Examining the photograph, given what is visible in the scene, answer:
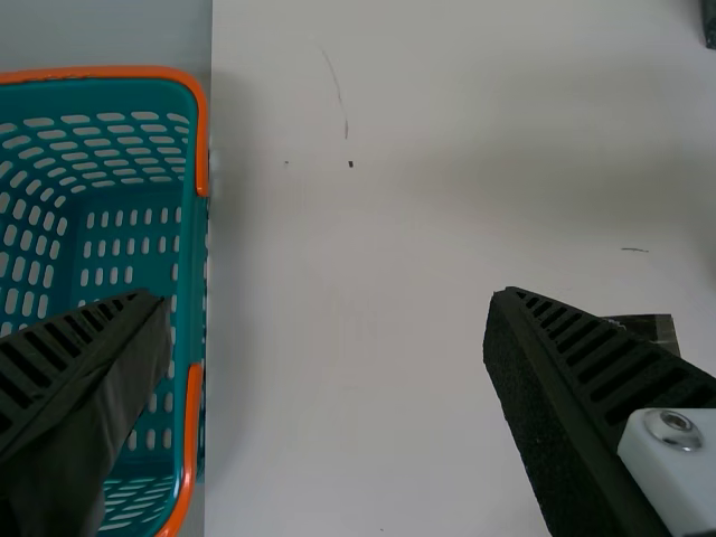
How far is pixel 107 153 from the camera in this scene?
46.4 cm

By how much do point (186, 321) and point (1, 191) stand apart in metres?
0.300

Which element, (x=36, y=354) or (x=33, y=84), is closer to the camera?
(x=36, y=354)

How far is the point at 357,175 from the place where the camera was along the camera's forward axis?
1.292 ft

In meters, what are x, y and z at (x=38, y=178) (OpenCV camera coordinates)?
(-0.346, -0.090, 0.468)

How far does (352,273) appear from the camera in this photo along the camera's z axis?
0.371m

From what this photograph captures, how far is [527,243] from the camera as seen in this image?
1.241 ft

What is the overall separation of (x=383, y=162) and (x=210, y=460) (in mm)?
286

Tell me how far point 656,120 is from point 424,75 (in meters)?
0.223

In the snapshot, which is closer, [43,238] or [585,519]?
[585,519]

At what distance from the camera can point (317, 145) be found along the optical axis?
401mm

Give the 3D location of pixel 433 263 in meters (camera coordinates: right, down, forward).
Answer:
(0.064, 0.002, 0.373)

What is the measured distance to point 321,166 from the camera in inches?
15.59

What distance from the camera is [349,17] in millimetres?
437

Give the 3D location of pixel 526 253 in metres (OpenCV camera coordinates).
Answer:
(0.145, -0.007, 0.376)

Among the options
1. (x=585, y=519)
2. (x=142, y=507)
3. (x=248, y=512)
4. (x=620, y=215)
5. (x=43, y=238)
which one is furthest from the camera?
(x=43, y=238)

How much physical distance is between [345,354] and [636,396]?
29.2cm

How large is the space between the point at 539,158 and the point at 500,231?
0.269 ft

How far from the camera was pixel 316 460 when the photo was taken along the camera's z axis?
0.334 m

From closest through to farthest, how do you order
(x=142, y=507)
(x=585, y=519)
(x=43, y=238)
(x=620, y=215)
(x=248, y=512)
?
(x=585, y=519) → (x=248, y=512) → (x=142, y=507) → (x=620, y=215) → (x=43, y=238)

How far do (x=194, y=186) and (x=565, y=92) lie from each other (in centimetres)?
35.1

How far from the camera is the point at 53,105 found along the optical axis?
0.395m

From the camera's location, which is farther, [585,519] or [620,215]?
[620,215]
